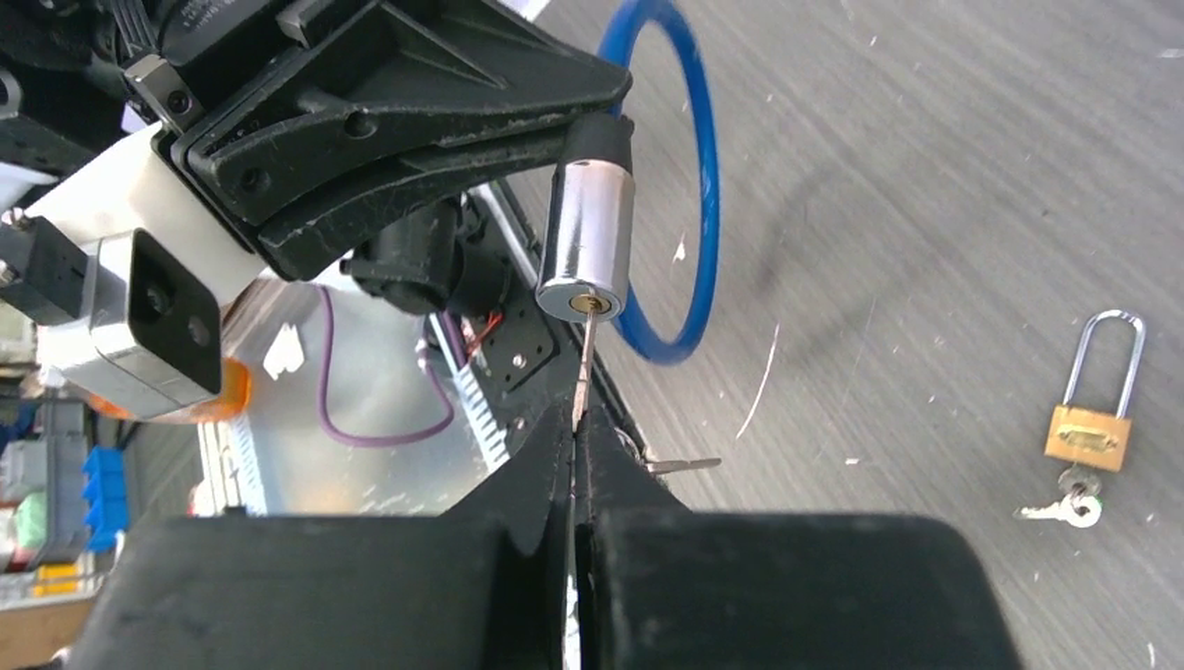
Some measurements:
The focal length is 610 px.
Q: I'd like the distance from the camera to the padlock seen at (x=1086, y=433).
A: 29.2 cm
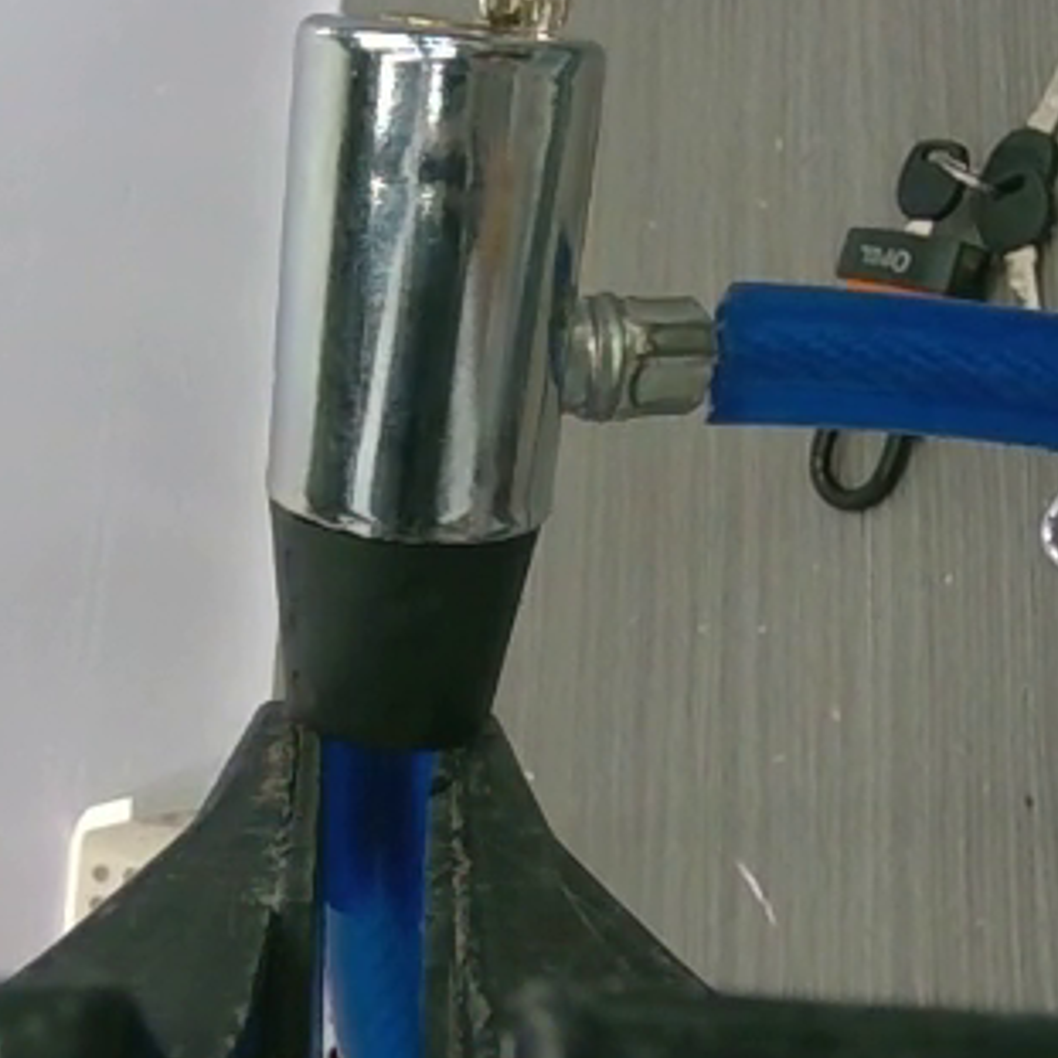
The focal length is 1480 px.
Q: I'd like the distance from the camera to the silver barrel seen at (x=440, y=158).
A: 10.4 cm
